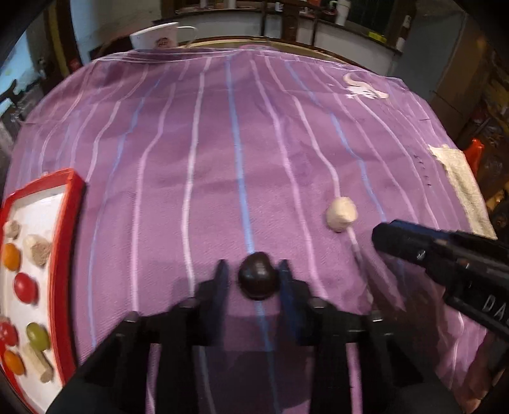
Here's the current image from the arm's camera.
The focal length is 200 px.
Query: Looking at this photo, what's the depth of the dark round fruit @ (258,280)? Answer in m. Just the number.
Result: 0.108
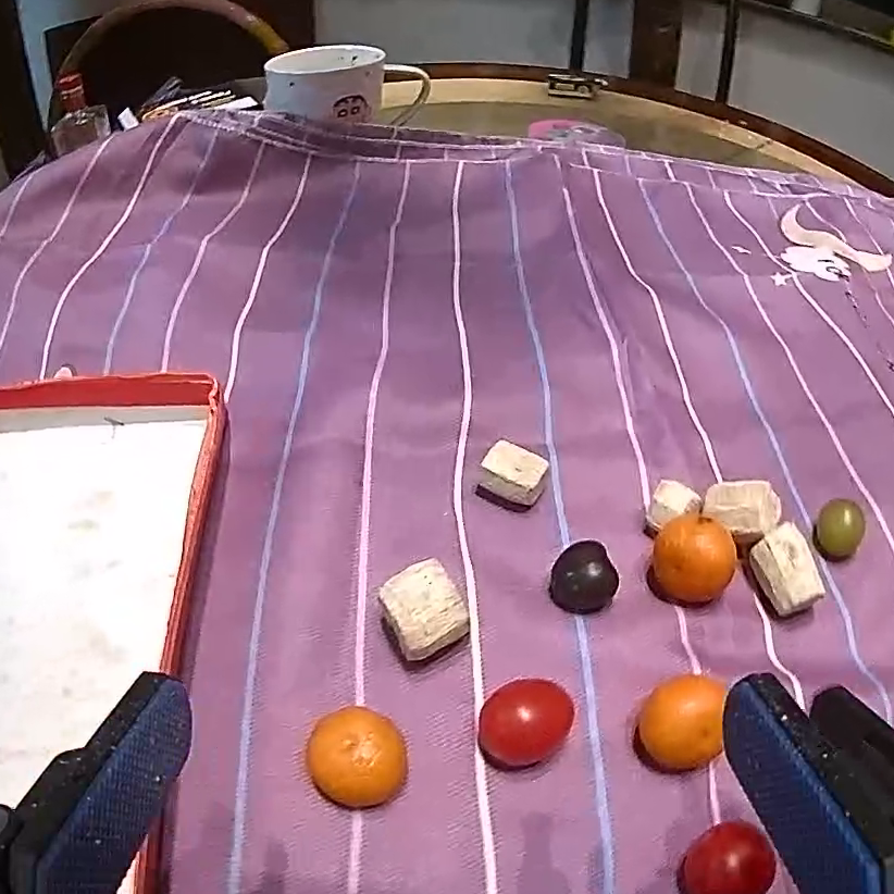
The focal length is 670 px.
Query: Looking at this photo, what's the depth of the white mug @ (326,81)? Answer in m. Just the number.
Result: 0.448
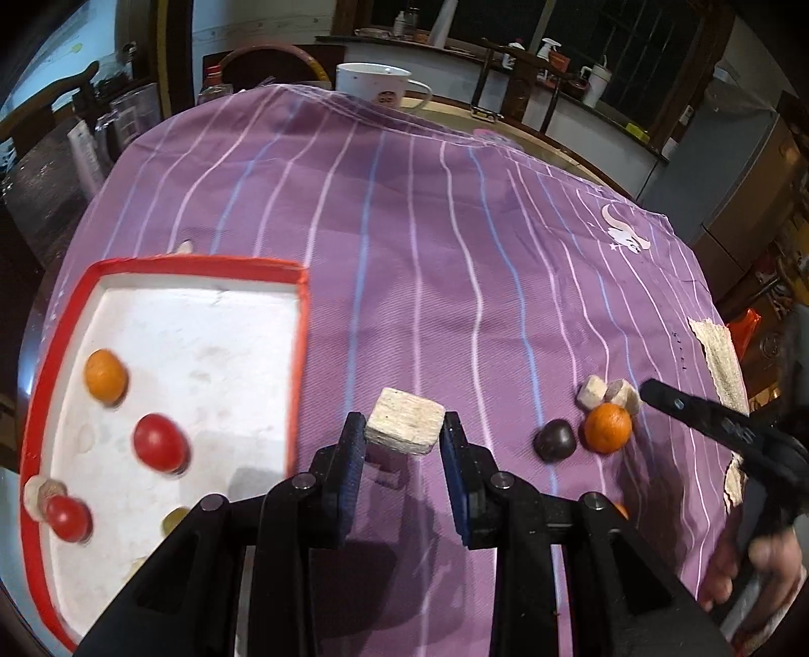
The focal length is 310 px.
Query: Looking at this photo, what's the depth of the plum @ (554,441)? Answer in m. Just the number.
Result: 0.168
